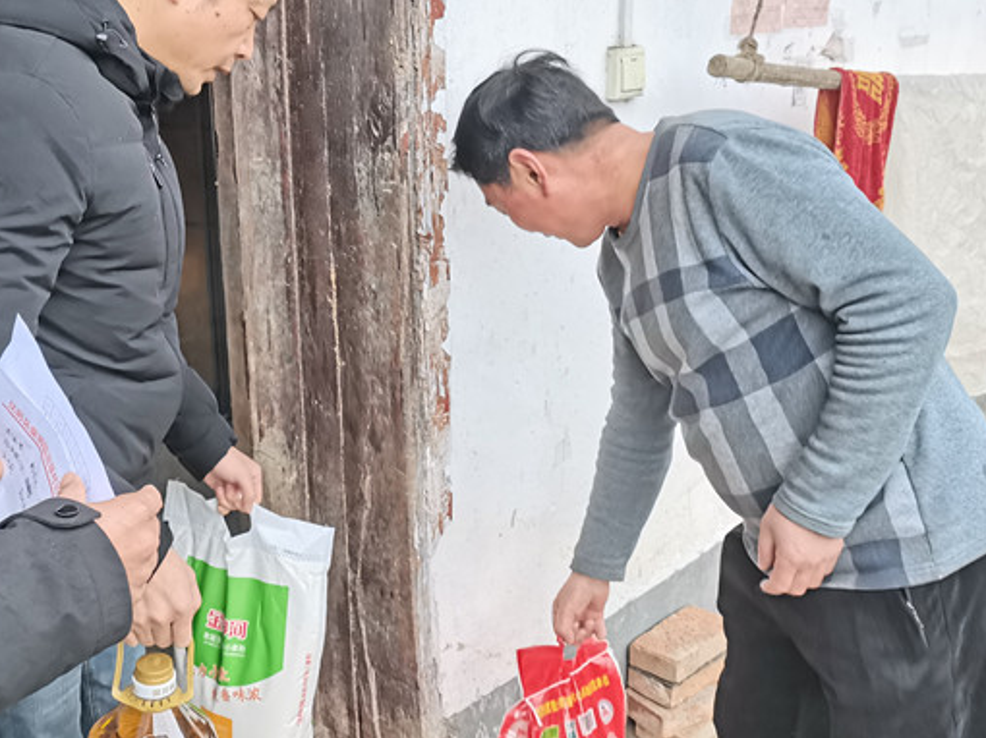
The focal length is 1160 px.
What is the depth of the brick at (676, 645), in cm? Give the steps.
Edge pixels: (629, 667), (717, 613)
True span: about 22.5 cm
Apparent span = sqrt((717 - 629)^2 + (667 - 613)^2) = 103 px
Depth = focal length * true span / apparent span = 1160 * 22.5 / 103 = 253.4 cm
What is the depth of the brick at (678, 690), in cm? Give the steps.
Edge pixels: (626, 681), (721, 671)
True span: about 20.6 cm
Apparent span = sqrt((721 - 626)^2 + (681 - 671)^2) = 96 px
Depth = focal length * true span / apparent span = 1160 * 20.6 / 96 = 248.9 cm
